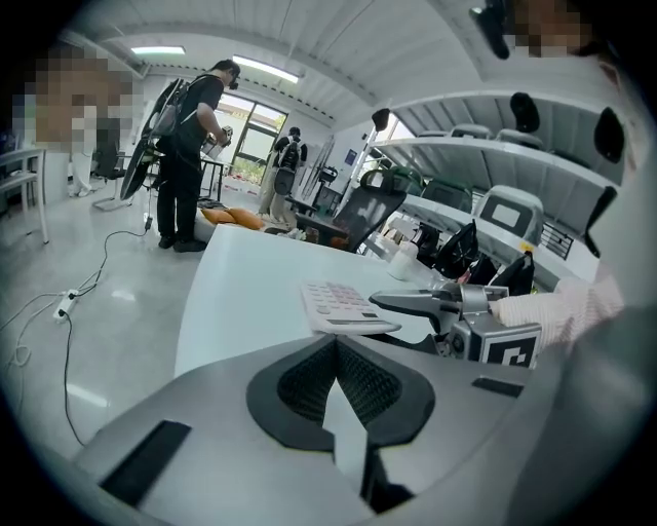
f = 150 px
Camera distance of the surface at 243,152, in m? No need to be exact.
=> ~3.15 m
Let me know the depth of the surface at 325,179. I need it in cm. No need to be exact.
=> ~157 cm
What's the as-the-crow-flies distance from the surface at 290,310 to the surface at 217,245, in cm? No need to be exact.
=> ~20 cm
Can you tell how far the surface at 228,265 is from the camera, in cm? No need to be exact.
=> ~23 cm
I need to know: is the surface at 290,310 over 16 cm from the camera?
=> Yes
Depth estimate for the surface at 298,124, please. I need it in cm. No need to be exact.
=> ~313 cm
